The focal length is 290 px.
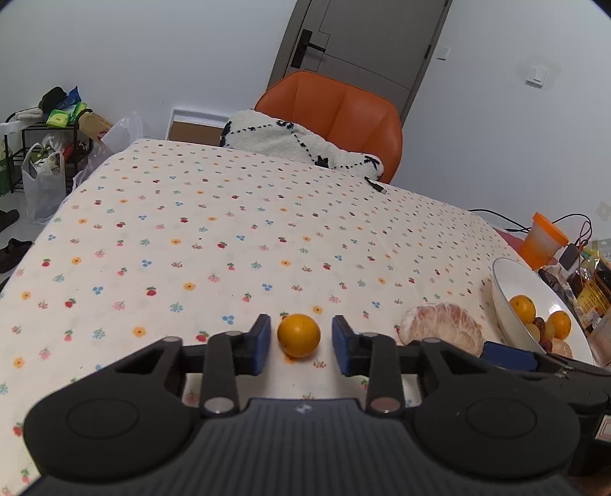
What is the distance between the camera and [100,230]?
0.606 feet

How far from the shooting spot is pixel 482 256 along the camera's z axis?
1.283ft

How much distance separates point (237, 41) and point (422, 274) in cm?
152.1

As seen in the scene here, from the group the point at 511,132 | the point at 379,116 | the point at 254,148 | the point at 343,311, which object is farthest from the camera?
the point at 511,132

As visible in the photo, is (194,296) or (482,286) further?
(482,286)

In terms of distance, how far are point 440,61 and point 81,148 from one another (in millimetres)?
2154

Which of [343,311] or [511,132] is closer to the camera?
[343,311]

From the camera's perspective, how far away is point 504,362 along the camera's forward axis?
0.583 ft

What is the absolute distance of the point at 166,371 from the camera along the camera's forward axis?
7.3cm

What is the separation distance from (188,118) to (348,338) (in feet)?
5.20

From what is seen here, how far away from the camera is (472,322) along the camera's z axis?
0.21m

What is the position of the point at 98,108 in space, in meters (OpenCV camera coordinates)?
(-1.185, -0.844, 1.156)

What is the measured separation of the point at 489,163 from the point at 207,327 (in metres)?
1.32

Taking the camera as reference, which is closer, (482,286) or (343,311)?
(343,311)

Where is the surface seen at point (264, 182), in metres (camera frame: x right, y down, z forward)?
(-0.048, -0.089, 0.339)

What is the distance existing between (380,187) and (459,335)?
311 millimetres

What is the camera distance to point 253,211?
277 millimetres

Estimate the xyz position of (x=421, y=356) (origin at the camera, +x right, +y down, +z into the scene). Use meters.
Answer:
(0.043, 0.037, 0.094)

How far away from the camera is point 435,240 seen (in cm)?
37.1

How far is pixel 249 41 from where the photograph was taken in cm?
117.4

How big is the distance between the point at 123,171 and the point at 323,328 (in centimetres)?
26.9

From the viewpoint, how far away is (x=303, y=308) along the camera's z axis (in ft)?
0.64

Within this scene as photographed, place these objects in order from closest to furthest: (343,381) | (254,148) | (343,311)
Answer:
(343,381), (343,311), (254,148)
